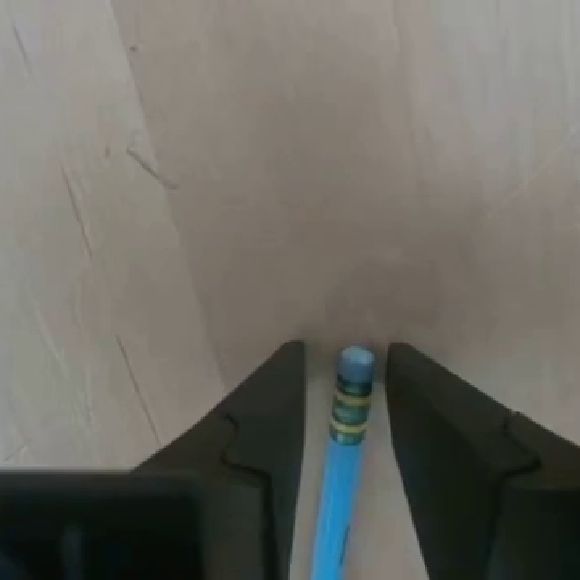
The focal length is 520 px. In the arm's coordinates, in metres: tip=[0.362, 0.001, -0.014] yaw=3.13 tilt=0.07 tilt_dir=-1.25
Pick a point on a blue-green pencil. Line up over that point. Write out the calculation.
Blue-green pencil: at (348, 435)
Where the gripper would land: (348, 378)
Error right in the image ≈ 0.000 m
Error up in the image ≈ -0.008 m
Image right, in the arm's axes = (cos(yaw), sin(yaw)) = (cos(3.13), sin(3.13)) = (-1.000, 0.012)
Image up, in the arm's axes = (-sin(yaw), cos(yaw)) = (-0.012, -1.000)
Move = error right × image right + error up × image up = 0.000 × (-1.000, 0.012) + (-0.008) × (-0.012, -1.000) = (0.000, 0.008) m
Target = tip + move = (0.362, 0.001) + (0.000, 0.008) = (0.362, 0.009) m
Length of the move = √(0.000² + 0.008²) = 0.008 m
Lined up to begin with (within 0.02 m)? 0.008 < 0.02, so yes
